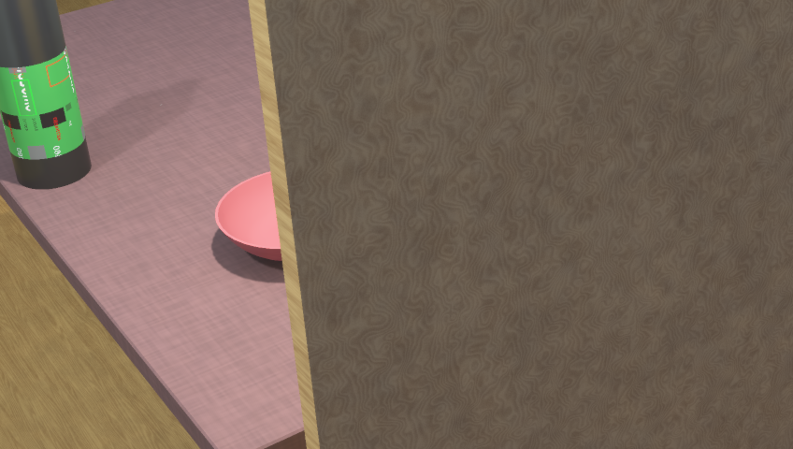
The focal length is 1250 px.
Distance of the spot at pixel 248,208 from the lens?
1.36 m
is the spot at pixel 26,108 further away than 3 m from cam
No
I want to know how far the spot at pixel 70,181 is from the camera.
1.47 m
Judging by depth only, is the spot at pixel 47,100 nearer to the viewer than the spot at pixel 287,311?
No
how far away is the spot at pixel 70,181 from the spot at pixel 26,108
0.11 m
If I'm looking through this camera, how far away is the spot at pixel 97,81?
1.71 m
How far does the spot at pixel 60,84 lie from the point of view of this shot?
1.42 m
